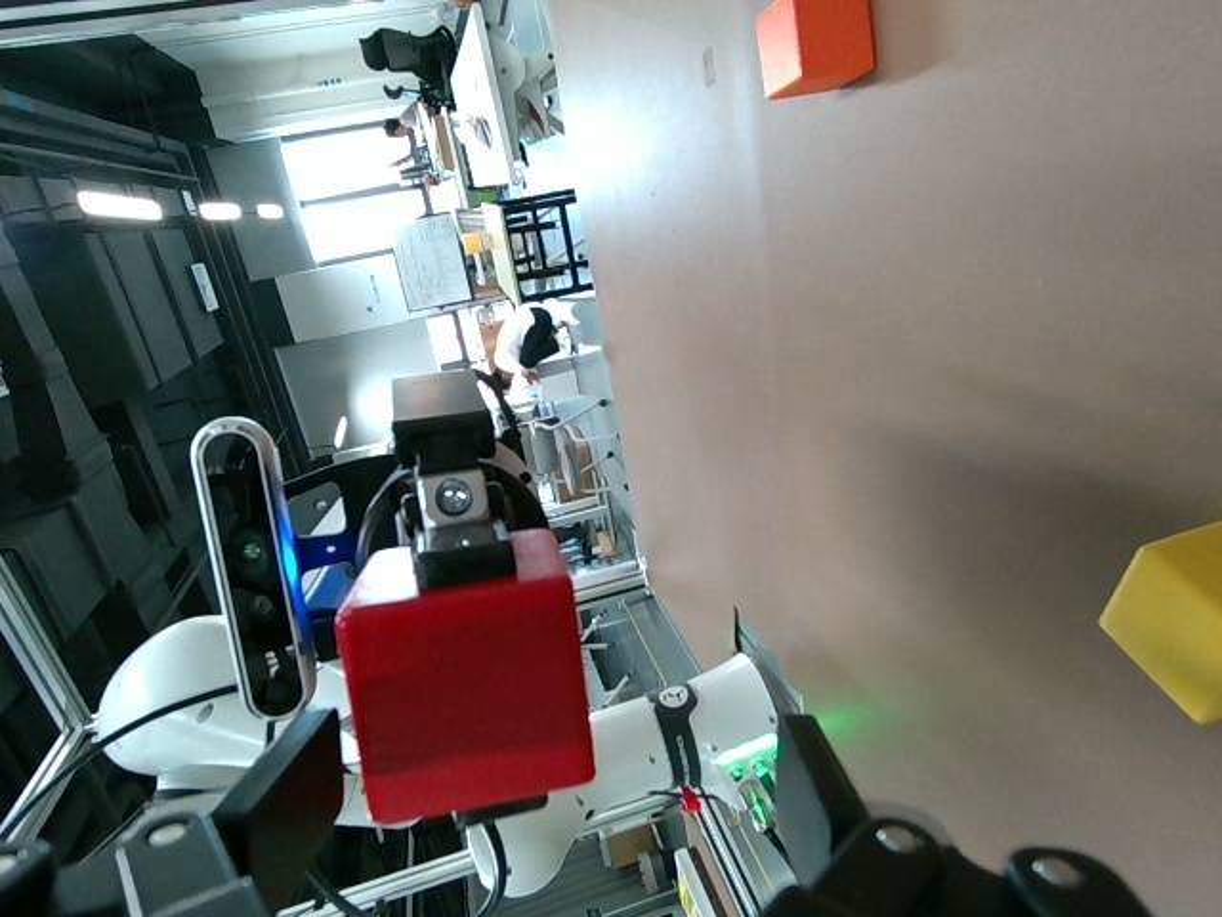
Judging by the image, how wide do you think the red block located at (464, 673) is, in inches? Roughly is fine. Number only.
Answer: 2
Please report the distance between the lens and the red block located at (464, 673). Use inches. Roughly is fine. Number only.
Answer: 7
